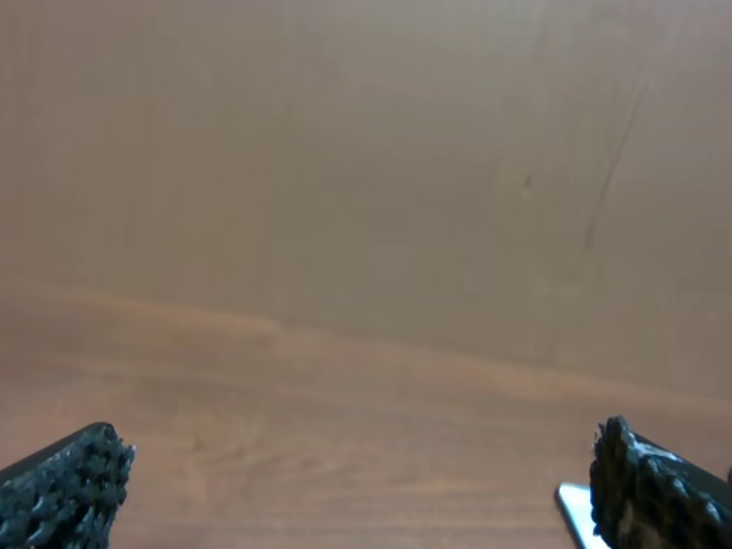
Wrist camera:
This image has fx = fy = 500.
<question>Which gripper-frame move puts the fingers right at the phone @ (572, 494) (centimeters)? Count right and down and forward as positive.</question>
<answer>[17.7, 28.2, 22.5]</answer>
